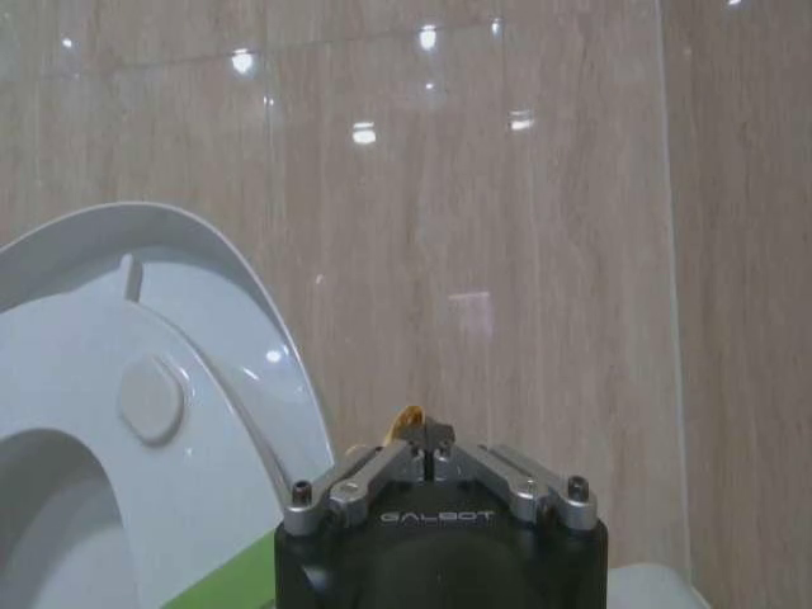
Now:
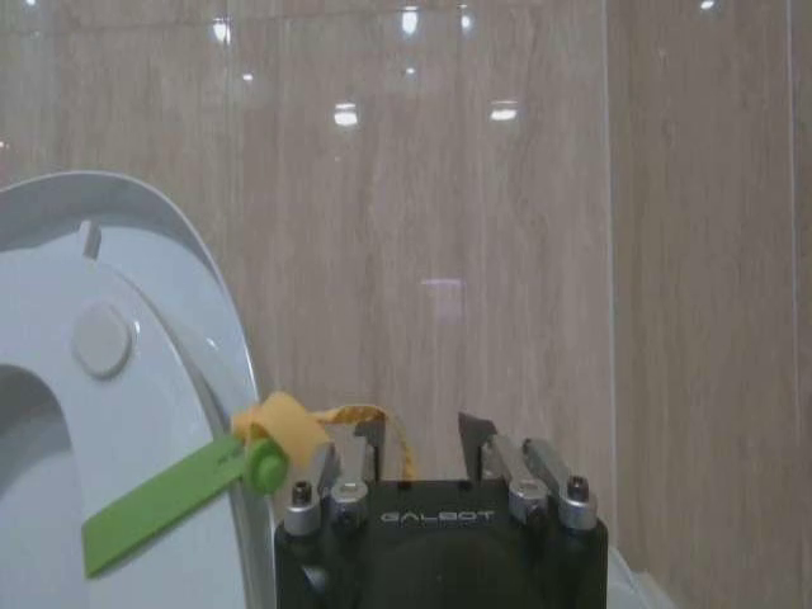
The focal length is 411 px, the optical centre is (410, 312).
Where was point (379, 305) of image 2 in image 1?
[428, 332]
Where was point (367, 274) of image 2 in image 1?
[414, 301]
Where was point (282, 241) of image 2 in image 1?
[325, 269]
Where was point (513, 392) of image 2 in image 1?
[573, 422]
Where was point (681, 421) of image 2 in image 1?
[774, 457]
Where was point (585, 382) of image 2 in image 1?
[652, 410]
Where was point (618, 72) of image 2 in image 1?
[678, 77]
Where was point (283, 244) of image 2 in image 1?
[326, 272]
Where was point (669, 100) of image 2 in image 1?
[746, 104]
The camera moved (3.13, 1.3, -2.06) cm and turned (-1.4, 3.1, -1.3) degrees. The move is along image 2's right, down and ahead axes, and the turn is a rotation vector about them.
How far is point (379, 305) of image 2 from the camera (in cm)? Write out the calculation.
Match in image 1: (428, 332)
Lens distortion: small
Corrected for the turn = (428, 332) rotated by (1.4, -3.1, 1.3) degrees = (405, 322)
Shift in x = 405 − 379 = 26 px
Pixels from centre = 405 − 410 = -5 px
Depth = (focal length × move right − pixels from centre × move ahead) / shift = (411 × 3.13 − (-5) × (-2.06)) / 26 = (1286.43 − 10.3) / 26 = 1276.13 / 26 = 49.1 cm
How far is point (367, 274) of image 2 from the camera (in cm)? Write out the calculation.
Match in image 1: (414, 301)
Lens distortion: small, but non-square pixels can throw off triangulation
Estimated depth ≈ 49.5 cm
